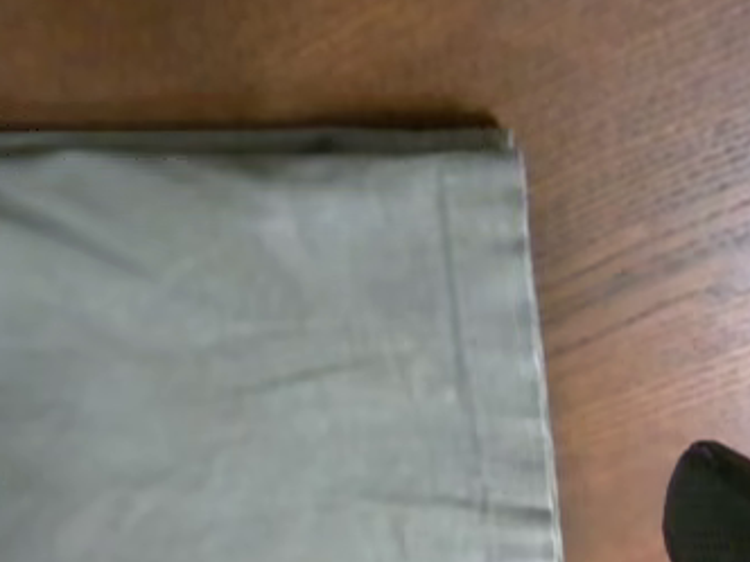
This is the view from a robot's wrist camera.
sideways offset the cloth at <208, 319> vs gripper
Measure in centimeters. Round it. Don't use digits. Left by three centimetres
how far is the cloth at <208, 319> in front of gripper along the direction its pointing
Measure in centimeters. Round it. Don't use digits. Eleven centimetres
